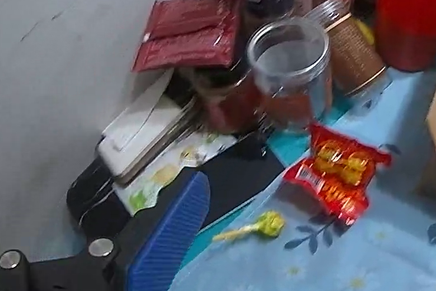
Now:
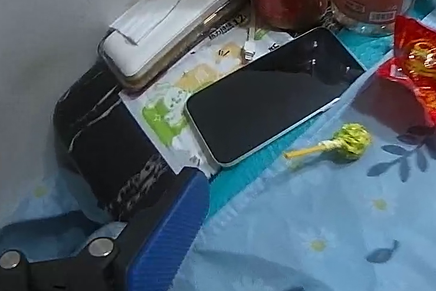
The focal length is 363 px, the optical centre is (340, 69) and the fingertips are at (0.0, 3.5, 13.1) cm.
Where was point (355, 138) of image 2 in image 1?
[269, 223]
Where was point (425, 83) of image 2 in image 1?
[330, 177]
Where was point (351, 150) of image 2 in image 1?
[266, 232]
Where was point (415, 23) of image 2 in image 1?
[323, 129]
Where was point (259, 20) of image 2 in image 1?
[211, 127]
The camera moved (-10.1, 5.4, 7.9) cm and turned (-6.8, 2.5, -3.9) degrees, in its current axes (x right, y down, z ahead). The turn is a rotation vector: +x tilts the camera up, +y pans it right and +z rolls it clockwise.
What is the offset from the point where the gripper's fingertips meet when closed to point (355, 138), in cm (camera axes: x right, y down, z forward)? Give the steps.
In image 1: (269, 223)
Lens distortion: too large to triangulate
Estimated depth ≈ 25.3 cm
Right of the camera = (x - centre x) * depth / focal length = (355 - 340) * 25.3 / 363 = 1.0 cm
Down from the camera = (y - centre y) * depth / focal length = (138 - 69) * 25.3 / 363 = 4.8 cm
Offset = (right, down, depth) - fingertips = (1.0, 4.8, 25.3) - (0.0, 3.5, 13.1) = (1.0, 1.3, 12.2) cm
Between the fingers? no
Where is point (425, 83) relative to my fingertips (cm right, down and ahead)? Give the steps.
In image 1: (330, 177)
Lens distortion: small
Without the rotation = (330, 177) rotated by (6.8, -2.5, 3.9) degrees = (309, 130)
Disparity in x = 309 - 425 = -116 px
Pixels from centre = 309 - 340 = -31 px
Depth = (focal length * move right - pixels from centre * move ahead) / disparity = (363 * (-10.1) - (-31) * 7.9) / (-116) = (-3666.3 - (-244.9)) / (-116) = -3421.4 / (-116) = 29.5 cm
Right of the camera = (x - centre x) * depth / focal length = (425 - 340) * 29.5 / 363 = 6.9 cm
Down from the camera = (y - centre y) * depth / focal length = (83 - 69) * 29.5 / 363 = 1.1 cm
Offset = (right, down, depth) - fingertips = (6.9, 1.1, 29.5) - (0.0, 3.5, 13.1) = (6.9, -2.4, 16.4) cm
Between the fingers? no
